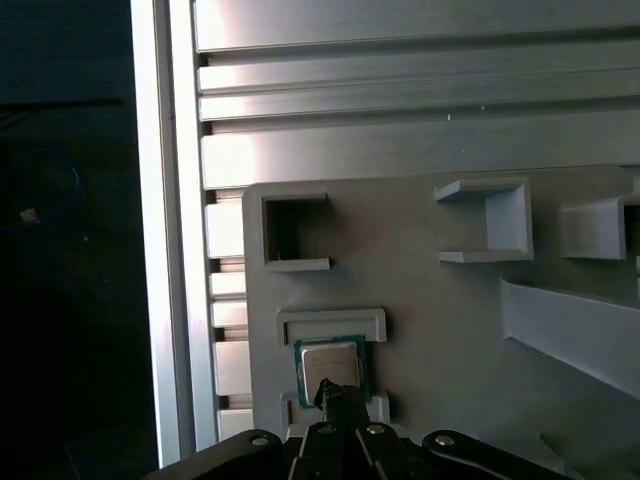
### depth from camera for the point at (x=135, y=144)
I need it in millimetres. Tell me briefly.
The range from the camera to the point at (x=135, y=144) is 1093 millimetres.

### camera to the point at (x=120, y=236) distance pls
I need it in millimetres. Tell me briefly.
The camera is separated from the point at (x=120, y=236) by 1096 millimetres.

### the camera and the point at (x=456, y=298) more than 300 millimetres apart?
No.

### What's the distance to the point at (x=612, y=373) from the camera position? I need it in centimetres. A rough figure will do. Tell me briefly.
From where the picture was taken, the point at (x=612, y=373) is about 14 centimetres away.

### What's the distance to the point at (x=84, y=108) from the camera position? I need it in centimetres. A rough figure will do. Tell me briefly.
The depth of the point at (x=84, y=108) is 110 centimetres.

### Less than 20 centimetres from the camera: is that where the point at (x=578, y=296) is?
Yes.

